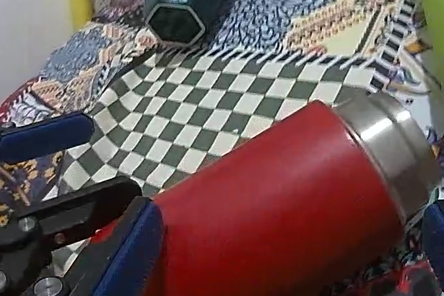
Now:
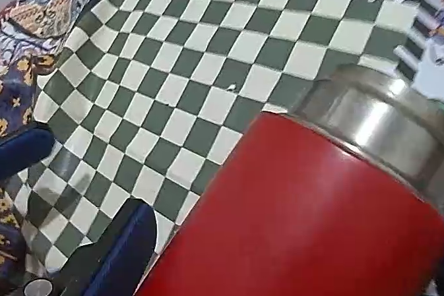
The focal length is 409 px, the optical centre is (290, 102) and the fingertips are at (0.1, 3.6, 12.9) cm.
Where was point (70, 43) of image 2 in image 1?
[103, 99]
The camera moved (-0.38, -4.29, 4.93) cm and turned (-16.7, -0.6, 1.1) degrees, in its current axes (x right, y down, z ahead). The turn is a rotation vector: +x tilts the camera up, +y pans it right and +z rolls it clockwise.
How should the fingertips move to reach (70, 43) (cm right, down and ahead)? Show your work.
Same point in image 1: (103, 99)
Lens distortion: too large to triangulate
Estimated depth ≈ 21.1 cm
Right of the camera ≈ -12.8 cm
Down from the camera ≈ -3.5 cm
From the fingertips = (right, down, depth) - fingertips = (-12.8, -3.5, 21.1) - (0.1, 3.6, 12.9) = (-12.9, -7.1, 8.2) cm
Between the fingers? no
